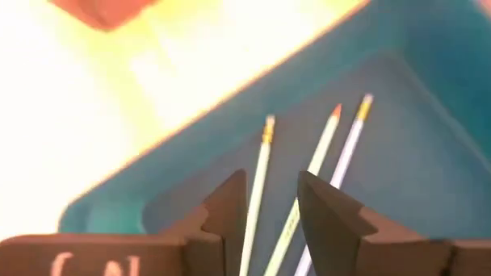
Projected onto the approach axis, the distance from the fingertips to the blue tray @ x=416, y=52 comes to 10 centimeters.
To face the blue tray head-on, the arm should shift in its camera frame up.
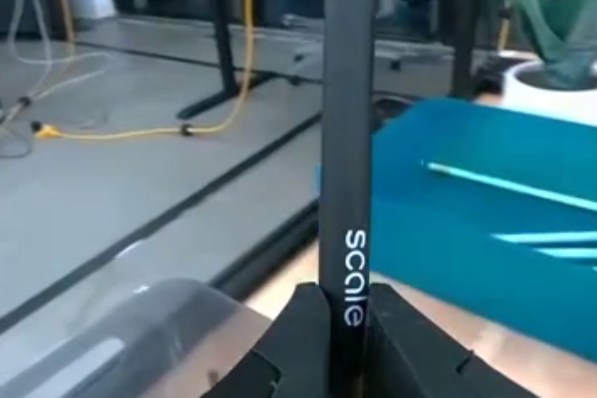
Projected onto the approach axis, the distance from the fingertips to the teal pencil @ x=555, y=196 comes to 34 centimeters.
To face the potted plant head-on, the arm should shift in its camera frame up.
